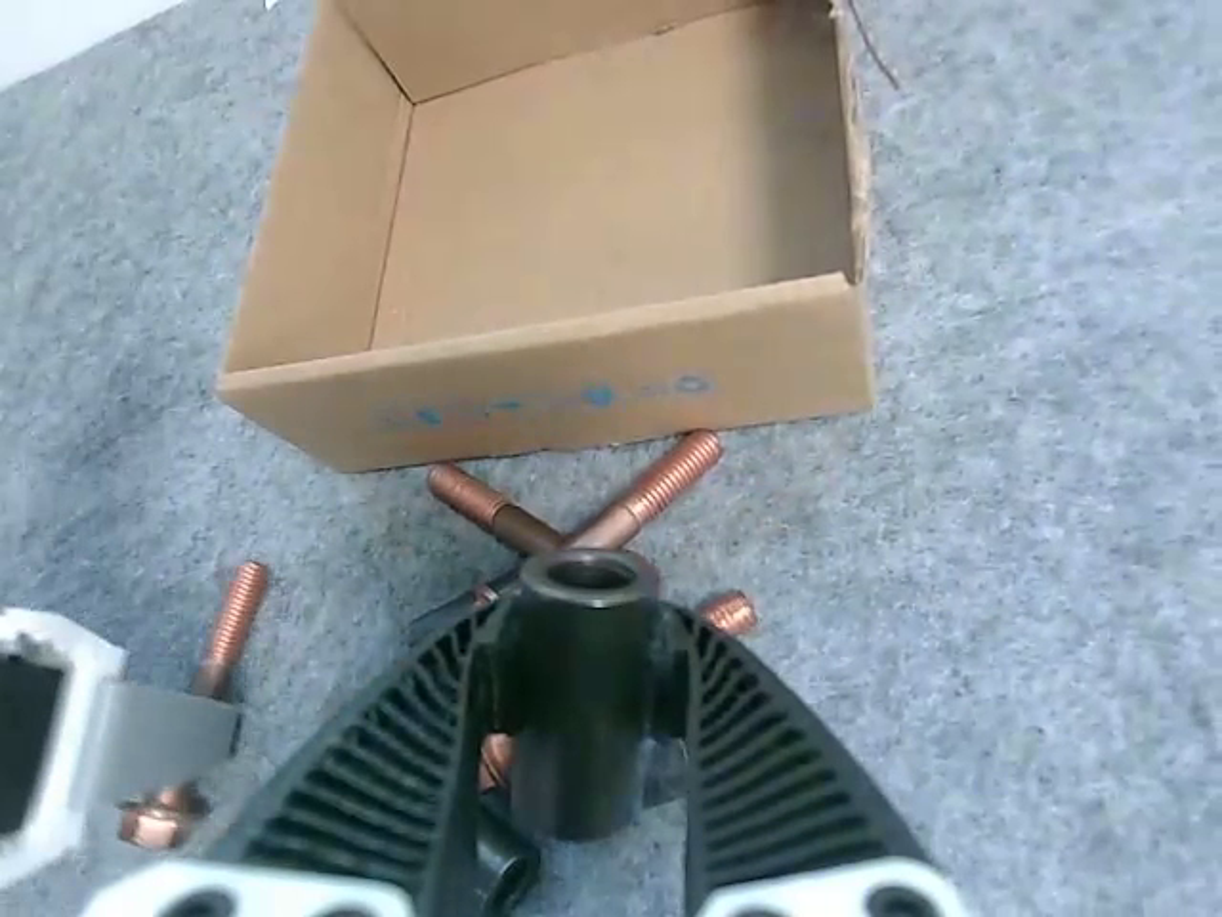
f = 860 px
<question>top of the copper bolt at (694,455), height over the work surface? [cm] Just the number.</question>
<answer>1.8</answer>
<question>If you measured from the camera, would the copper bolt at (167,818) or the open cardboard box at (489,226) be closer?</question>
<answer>copper bolt</answer>
